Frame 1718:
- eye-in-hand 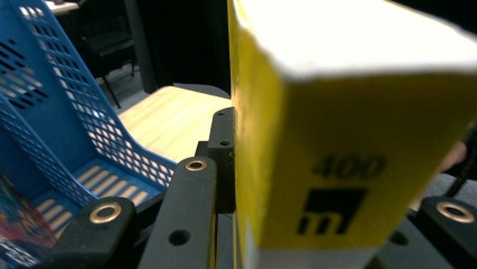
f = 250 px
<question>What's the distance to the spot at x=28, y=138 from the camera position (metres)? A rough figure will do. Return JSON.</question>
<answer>{"answer_m": 0.3}</answer>
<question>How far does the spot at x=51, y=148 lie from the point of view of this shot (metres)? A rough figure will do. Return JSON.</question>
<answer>{"answer_m": 0.4}</answer>
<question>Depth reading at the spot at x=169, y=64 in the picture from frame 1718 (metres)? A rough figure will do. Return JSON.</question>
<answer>{"answer_m": 1.5}</answer>
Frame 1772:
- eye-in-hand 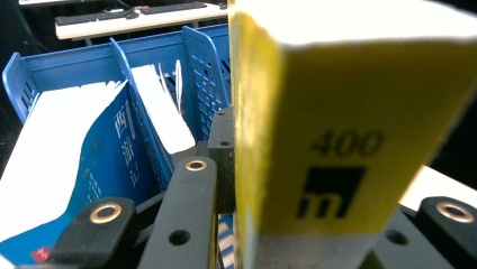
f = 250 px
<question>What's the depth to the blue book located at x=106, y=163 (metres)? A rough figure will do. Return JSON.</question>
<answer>{"answer_m": 0.2}</answer>
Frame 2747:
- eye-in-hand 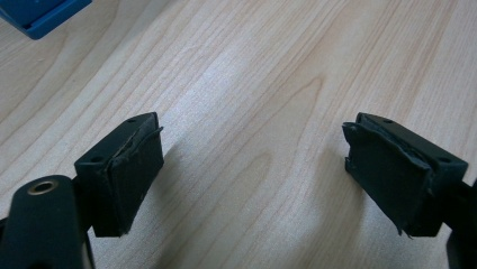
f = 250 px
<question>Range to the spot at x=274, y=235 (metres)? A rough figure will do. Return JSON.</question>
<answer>{"answer_m": 0.1}</answer>
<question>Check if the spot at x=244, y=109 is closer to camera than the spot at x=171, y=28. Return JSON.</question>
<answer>{"answer": true}</answer>
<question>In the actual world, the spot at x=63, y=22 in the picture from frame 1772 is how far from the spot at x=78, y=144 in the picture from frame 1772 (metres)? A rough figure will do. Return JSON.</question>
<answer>{"answer_m": 1.7}</answer>
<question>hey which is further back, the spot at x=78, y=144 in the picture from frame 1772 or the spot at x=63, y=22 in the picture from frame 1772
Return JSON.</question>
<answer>{"answer": "spot at x=63, y=22 in the picture from frame 1772"}</answer>
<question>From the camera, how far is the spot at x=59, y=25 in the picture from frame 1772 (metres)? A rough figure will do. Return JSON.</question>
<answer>{"answer_m": 1.3}</answer>
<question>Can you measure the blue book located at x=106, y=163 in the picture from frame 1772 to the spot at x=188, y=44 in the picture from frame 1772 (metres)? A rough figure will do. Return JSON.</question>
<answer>{"answer_m": 0.2}</answer>
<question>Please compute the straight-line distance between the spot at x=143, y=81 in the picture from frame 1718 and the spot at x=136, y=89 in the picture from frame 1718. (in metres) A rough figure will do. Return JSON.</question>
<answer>{"answer_m": 0.6}</answer>
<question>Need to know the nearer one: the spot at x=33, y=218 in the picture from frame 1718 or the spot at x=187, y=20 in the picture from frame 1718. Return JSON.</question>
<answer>{"answer": "spot at x=33, y=218 in the picture from frame 1718"}</answer>
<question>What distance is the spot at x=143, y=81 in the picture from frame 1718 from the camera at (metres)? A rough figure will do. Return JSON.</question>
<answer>{"answer_m": 1.6}</answer>
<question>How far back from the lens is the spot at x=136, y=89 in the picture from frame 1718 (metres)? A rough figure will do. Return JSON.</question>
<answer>{"answer_m": 2.2}</answer>
